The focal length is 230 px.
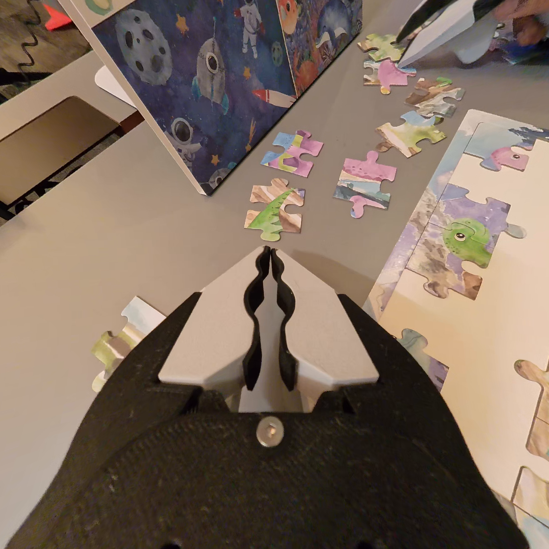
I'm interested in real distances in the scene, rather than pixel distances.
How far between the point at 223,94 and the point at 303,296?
18.2cm

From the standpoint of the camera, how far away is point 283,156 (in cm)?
21.9

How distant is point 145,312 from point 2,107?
34.6 centimetres

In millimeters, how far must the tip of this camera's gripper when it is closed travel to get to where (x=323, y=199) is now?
80

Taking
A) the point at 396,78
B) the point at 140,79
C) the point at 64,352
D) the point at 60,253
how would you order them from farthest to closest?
1. the point at 396,78
2. the point at 60,253
3. the point at 64,352
4. the point at 140,79

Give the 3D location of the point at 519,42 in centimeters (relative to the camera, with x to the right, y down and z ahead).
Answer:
(25.5, -24.2, 24.0)

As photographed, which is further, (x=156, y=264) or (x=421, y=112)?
(x=421, y=112)

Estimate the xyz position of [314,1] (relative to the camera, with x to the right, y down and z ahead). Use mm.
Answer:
(37, -257, 217)

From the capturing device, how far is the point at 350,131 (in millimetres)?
227

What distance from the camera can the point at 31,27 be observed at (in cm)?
186.2

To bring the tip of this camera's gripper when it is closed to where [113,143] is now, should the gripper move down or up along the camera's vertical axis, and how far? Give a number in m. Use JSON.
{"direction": "up", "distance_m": 0.123}

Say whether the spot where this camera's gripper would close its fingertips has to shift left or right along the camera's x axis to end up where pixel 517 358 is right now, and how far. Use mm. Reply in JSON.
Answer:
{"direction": "right", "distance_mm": 150}

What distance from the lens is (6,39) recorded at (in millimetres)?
1822

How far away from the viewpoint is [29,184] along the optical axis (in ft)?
0.75

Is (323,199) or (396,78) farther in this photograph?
(396,78)

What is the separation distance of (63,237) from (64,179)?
0.303ft

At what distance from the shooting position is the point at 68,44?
1719 millimetres

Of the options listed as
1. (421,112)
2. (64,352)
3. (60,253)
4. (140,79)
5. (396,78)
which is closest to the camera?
(140,79)

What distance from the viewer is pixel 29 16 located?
6.374ft

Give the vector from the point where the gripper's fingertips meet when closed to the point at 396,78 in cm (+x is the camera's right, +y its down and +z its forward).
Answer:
(13.2, -19.9, 9.7)

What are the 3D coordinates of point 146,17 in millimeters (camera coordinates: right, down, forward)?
(-73, -146, 131)

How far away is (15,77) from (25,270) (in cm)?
210.9

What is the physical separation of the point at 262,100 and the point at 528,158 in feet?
0.78

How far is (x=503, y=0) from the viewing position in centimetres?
19.3

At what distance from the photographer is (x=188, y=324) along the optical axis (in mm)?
82

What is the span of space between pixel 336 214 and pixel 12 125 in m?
0.38

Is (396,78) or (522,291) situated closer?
(522,291)
